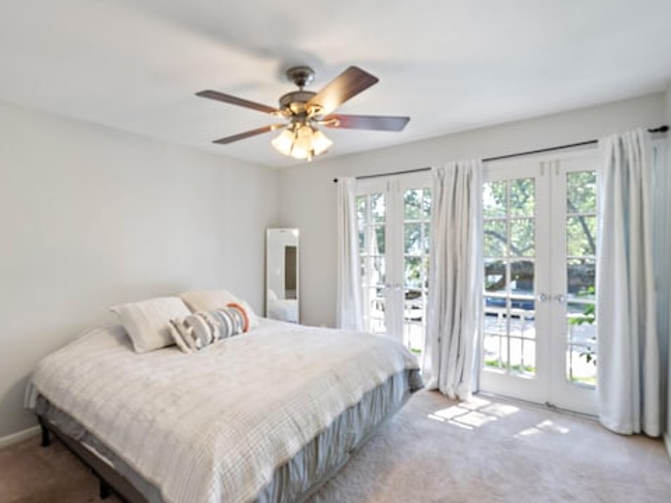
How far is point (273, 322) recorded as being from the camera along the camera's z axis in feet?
11.3

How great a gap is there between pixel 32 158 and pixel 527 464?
159 inches

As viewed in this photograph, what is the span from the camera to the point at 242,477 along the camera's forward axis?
144 centimetres

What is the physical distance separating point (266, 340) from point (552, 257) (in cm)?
245

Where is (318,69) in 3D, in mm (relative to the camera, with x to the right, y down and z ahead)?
(-115, -1083, 2147)

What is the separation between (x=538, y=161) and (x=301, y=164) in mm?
2573

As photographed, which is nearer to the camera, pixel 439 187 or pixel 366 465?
pixel 366 465

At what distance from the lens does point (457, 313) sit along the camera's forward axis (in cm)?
350

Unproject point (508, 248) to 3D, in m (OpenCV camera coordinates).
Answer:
(1.51, -0.04, 3.44)

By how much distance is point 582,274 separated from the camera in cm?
317

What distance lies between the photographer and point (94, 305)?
2926 mm

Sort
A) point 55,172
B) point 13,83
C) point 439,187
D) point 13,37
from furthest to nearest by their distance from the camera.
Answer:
point 439,187
point 55,172
point 13,83
point 13,37

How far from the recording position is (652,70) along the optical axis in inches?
96.6

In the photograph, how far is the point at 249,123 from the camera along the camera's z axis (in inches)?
120

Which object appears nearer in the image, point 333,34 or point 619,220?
point 333,34

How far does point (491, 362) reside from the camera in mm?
3579

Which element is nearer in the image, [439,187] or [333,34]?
[333,34]

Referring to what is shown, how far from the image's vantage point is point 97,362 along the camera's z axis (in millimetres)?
2198

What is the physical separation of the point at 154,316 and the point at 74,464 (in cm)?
103

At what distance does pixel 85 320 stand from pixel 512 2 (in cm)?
351

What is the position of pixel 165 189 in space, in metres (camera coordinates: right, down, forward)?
(-1.69, -0.61, 3.46)

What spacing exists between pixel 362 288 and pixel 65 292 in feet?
9.40

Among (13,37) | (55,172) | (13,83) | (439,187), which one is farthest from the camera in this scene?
(439,187)
